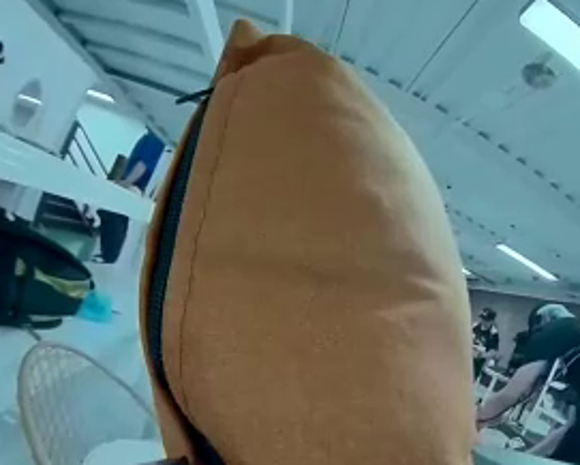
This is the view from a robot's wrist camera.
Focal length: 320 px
Input: How far is it from the surface at column 236, row 185 over to the surface at column 465, row 155?
a) 357 centimetres b) 1177 centimetres c) 648 centimetres
Output: a)
Input: hey which is further back, the surface at column 238, row 129 or the surface at column 553, row 127
a) the surface at column 238, row 129 b) the surface at column 553, row 127
Output: b)
Input: Pick the nearer of the surface at column 465, row 155 and the surface at column 236, row 185.
a) the surface at column 465, row 155 b) the surface at column 236, row 185
Output: b)
Input: What distance is the surface at column 65, row 410 from the camera at?
a) 31 centimetres b) 54 centimetres
Output: b)
Input: Figure out whether the surface at column 474, row 84 or the surface at column 377, row 361 is nearer the camera.
a) the surface at column 474, row 84 b) the surface at column 377, row 361
Output: b)
